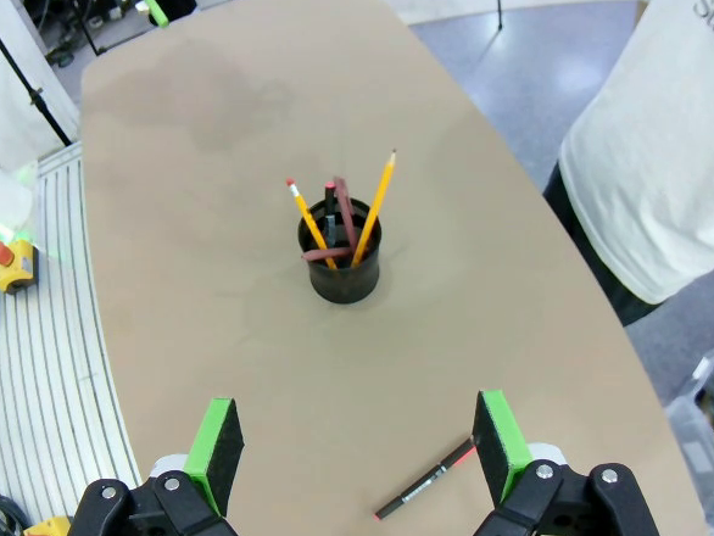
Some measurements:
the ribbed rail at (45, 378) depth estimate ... 24in.
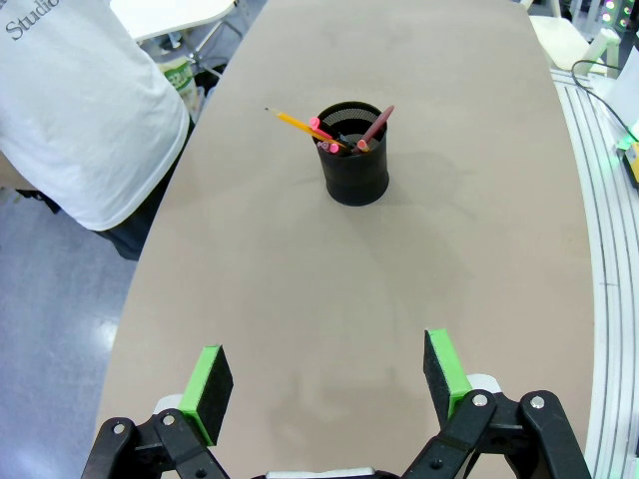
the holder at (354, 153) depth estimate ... 14in.
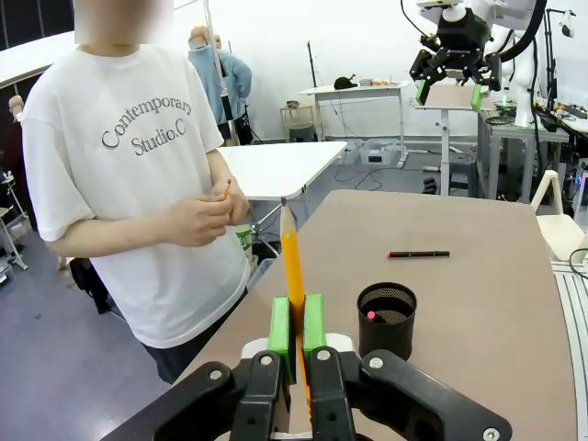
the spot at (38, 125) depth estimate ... 16in.
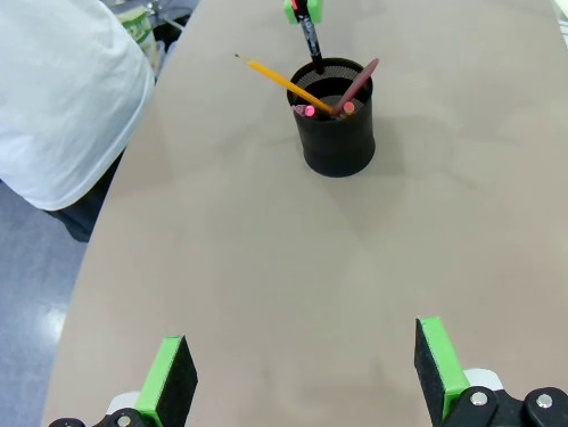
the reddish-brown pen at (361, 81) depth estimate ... 14in.
